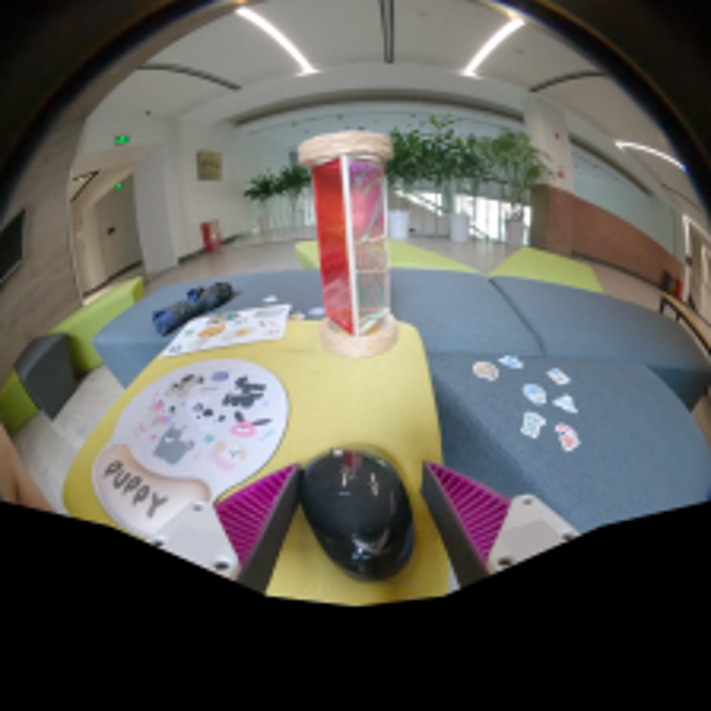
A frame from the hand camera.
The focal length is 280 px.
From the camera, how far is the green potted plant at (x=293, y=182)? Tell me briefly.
The green potted plant at (x=293, y=182) has a depth from the camera of 4.994 m.

